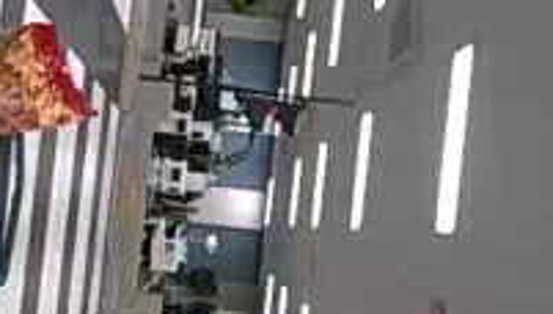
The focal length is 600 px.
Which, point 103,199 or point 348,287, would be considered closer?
point 103,199

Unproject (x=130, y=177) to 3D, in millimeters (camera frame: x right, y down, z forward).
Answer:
(-1749, 239, 6994)

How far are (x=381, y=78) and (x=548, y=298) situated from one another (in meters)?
3.88

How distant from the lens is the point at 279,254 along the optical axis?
1244.9 centimetres

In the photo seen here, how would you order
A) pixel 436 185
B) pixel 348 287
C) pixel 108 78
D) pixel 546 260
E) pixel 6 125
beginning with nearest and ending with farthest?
1. pixel 6 125
2. pixel 546 260
3. pixel 436 185
4. pixel 108 78
5. pixel 348 287

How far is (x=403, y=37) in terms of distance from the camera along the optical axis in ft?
19.70

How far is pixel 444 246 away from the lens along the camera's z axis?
14.244 feet

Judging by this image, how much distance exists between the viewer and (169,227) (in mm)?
9507

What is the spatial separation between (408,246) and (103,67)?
118.75 inches

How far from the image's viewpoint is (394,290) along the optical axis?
5.22 meters

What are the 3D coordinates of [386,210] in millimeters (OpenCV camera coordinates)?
(977, 510, 5806)

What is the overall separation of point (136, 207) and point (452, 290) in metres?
4.24

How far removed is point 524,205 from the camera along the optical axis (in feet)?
11.13

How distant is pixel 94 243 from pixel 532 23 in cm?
398.9

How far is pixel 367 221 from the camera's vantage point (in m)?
6.39

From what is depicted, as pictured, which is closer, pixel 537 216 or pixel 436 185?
pixel 537 216

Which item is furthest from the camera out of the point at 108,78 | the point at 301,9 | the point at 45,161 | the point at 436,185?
the point at 301,9

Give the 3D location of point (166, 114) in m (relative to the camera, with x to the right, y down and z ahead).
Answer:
(-1.307, -0.504, 7.002)

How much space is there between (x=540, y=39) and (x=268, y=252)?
11.20m

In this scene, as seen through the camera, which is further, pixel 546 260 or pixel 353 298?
pixel 353 298

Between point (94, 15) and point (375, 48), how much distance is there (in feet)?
11.11

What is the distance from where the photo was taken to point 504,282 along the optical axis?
3.44 metres

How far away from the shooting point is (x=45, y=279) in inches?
154.30
